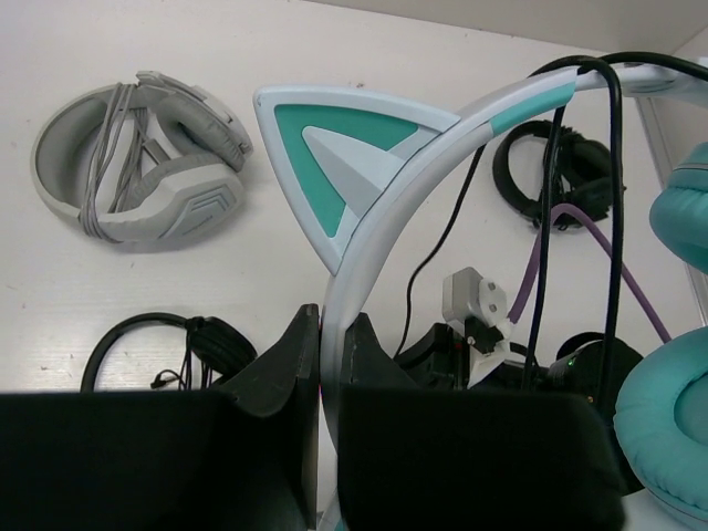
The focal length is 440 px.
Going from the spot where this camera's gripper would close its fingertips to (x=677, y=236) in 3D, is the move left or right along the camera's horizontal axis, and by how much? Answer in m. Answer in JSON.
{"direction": "right", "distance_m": 0.111}

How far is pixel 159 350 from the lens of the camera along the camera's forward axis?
460 millimetres

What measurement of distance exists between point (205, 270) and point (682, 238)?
45.3cm

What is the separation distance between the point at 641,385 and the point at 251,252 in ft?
1.399

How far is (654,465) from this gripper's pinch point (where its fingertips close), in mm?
125

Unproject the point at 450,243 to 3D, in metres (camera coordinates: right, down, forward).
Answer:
(0.131, -0.035, 0.590)

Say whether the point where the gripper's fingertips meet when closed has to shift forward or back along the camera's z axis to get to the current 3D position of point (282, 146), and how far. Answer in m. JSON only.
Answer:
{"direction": "back", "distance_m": 0.038}

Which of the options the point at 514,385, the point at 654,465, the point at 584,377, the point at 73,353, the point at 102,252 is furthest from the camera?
the point at 102,252

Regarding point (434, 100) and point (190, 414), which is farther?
point (434, 100)

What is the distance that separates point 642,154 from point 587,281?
289mm

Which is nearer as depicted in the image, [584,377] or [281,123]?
[281,123]

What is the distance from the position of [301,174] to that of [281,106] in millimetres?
17

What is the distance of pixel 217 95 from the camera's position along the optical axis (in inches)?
22.34

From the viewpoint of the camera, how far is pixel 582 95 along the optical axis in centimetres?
74.5

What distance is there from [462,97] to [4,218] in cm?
62.1

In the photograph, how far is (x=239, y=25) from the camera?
608 millimetres

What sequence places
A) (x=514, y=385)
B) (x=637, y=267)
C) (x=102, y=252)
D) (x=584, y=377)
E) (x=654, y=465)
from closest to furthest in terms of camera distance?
(x=654, y=465)
(x=584, y=377)
(x=514, y=385)
(x=102, y=252)
(x=637, y=267)

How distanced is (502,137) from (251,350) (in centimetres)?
49.4

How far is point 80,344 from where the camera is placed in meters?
0.443

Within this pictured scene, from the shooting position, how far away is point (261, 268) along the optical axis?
1.689 feet

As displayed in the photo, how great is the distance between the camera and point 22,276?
1.471 ft

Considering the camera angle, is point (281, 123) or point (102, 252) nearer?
point (281, 123)

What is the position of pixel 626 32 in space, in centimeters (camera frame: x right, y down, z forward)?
(48.1, -41.8, 75.8)

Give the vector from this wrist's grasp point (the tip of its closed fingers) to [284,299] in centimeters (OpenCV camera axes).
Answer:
(-7.5, 1.8, 36.2)

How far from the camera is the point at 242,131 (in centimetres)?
46.8

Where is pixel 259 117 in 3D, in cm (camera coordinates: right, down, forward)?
(-2.4, -3.8, 10.9)

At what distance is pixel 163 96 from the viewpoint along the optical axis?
1.508 feet
